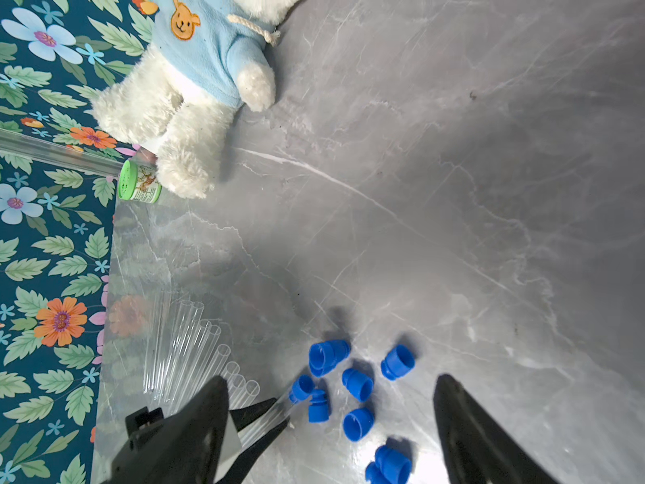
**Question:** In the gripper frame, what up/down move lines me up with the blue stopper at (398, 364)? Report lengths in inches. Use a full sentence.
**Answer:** For the arm to point straight at the blue stopper at (398, 364), its up/down shift in gripper coordinates is 2.2 inches down.

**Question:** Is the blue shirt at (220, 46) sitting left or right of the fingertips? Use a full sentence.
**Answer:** The blue shirt at (220, 46) is positioned to the gripper's left.

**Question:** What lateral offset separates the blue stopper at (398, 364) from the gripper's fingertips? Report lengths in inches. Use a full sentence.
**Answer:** For the fingers to line up with the blue stopper at (398, 364), the hand should shift 1.8 inches to the right.

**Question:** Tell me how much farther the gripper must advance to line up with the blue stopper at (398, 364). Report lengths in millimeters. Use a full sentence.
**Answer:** Only counting the approach direction, the blue stopper at (398, 364) is forward of the fingertip plane by 56 millimeters.

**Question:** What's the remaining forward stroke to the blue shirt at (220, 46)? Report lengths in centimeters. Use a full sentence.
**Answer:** The remaining forward travel before the fingers are even with the blue shirt at (220, 46) is 27.3 centimeters.

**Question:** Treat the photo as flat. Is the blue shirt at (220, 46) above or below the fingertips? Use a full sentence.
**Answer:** The blue shirt at (220, 46) appears above the fingertips in the photo.

